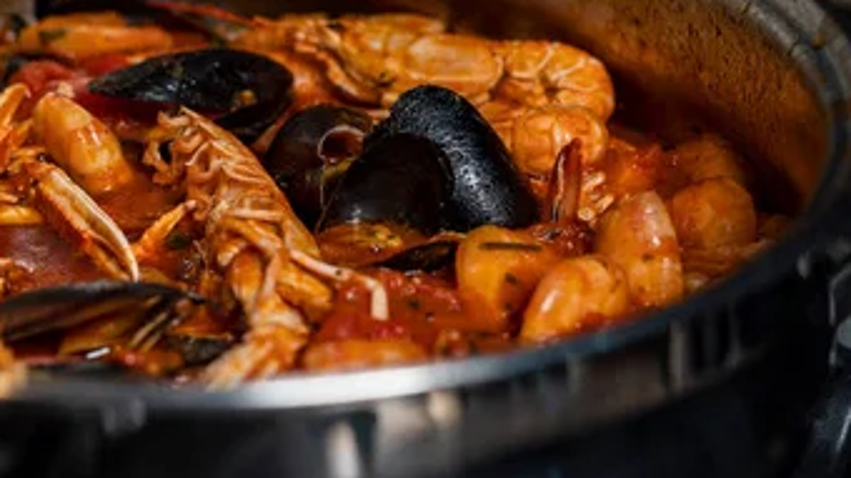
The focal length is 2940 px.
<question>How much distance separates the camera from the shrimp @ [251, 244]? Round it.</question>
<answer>Maybe 72 centimetres.</answer>
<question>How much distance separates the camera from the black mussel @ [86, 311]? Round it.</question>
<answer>Maybe 67 centimetres.</answer>
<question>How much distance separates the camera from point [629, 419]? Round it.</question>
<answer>Maybe 60 centimetres.</answer>
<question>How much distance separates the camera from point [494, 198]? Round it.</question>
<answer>Maybe 76 centimetres.</answer>
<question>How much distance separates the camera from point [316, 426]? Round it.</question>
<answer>Maybe 57 centimetres.</answer>
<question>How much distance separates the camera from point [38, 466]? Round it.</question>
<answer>Maybe 57 centimetres.</answer>
